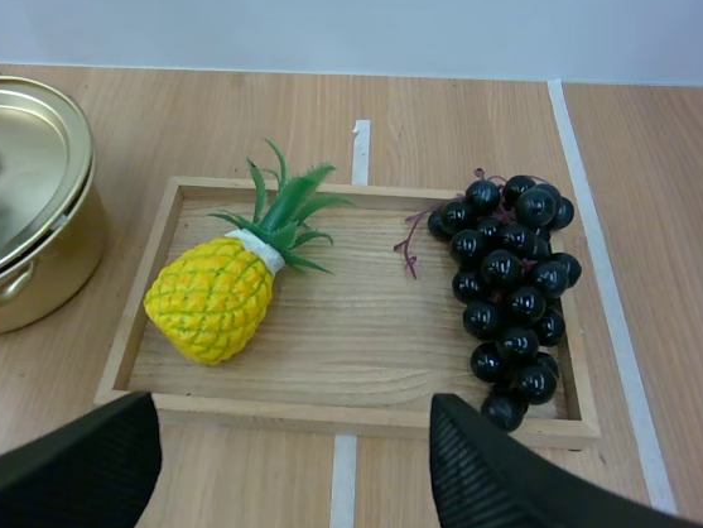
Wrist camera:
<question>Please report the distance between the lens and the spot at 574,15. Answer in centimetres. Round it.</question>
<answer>38 centimetres</answer>
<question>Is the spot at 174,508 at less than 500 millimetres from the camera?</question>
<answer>Yes</answer>
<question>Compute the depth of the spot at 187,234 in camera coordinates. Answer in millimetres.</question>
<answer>330 millimetres</answer>
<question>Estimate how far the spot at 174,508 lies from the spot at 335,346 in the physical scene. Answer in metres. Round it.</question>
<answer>0.12 metres</answer>
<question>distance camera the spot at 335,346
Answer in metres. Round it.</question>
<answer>0.29 metres</answer>
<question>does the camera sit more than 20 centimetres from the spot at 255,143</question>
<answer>Yes</answer>
